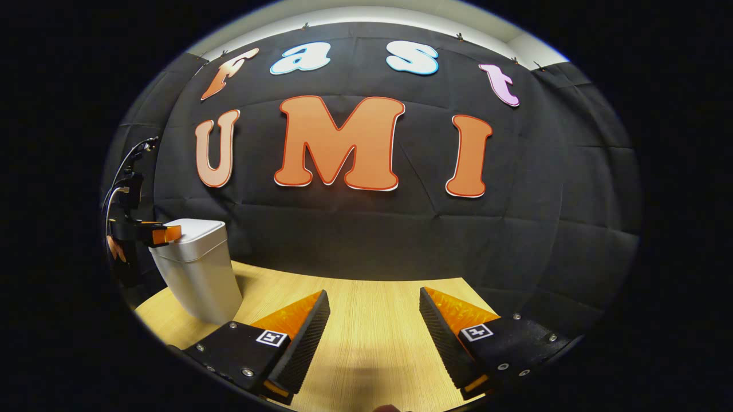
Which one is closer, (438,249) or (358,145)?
(358,145)

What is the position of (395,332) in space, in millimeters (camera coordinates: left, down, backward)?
(-76, 373, -388)

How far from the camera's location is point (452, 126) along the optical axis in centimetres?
48.3

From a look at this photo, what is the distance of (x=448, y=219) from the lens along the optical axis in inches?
22.67

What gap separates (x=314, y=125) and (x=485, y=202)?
0.635 m

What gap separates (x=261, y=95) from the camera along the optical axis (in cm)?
43.0

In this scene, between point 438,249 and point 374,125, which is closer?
point 374,125

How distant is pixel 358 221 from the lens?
0.572 meters

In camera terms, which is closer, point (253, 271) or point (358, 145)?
point (358, 145)

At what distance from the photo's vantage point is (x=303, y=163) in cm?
50.4

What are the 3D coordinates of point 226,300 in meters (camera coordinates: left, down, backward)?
(0.367, 0.264, -0.314)

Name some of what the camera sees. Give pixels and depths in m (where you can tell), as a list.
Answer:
- table (372, 298): 0.549 m
- garbage bin (197, 275)

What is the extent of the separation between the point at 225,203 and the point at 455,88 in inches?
37.41

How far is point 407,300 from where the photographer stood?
53.9 cm

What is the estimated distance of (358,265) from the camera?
630 mm

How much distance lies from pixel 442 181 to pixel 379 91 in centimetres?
37.3

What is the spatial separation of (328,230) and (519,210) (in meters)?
0.752

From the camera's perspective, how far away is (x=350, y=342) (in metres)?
0.344
